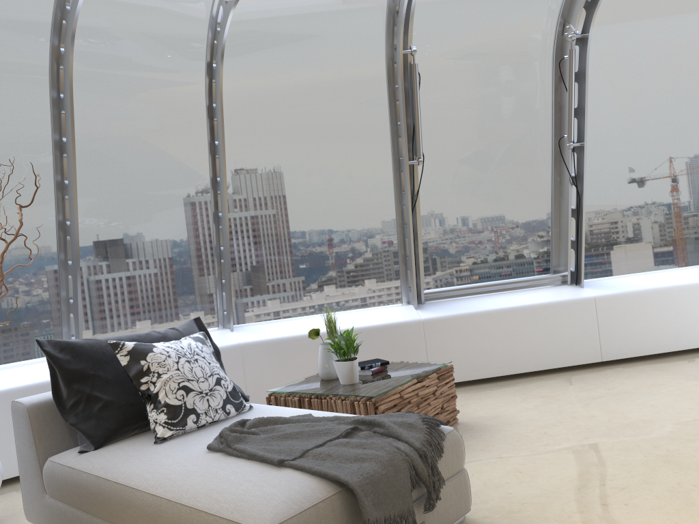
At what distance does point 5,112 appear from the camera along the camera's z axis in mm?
4094

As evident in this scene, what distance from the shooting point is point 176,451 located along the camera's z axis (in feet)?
8.85

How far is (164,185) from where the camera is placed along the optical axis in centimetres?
489

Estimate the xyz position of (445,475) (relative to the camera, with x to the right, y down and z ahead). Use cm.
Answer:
(41, 91, 257)

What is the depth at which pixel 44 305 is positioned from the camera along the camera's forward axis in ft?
14.8

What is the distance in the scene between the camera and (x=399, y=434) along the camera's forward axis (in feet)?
8.08

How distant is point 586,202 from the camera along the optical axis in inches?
221

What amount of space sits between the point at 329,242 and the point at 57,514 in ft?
10.2

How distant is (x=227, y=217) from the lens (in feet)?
16.3

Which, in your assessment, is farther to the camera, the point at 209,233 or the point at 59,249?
the point at 209,233

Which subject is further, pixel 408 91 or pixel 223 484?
pixel 408 91

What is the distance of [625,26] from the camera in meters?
5.16

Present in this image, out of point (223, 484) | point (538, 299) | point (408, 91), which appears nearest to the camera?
point (223, 484)

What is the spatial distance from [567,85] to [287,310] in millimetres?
3094

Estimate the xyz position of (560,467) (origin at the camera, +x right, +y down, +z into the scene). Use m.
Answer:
(1.11, 1.07, 3.17)

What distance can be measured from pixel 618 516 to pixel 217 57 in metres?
4.00

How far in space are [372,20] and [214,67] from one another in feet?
4.29

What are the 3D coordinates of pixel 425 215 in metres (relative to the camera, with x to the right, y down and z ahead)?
(0.69, -0.42, 5.46)

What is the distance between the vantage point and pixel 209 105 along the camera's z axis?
16.2 ft

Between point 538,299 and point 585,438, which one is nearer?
point 585,438

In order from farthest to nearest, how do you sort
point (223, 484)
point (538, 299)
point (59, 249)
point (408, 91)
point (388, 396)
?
1. point (538, 299)
2. point (408, 91)
3. point (59, 249)
4. point (388, 396)
5. point (223, 484)

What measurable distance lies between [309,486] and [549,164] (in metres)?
4.22

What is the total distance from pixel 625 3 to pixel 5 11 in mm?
4663
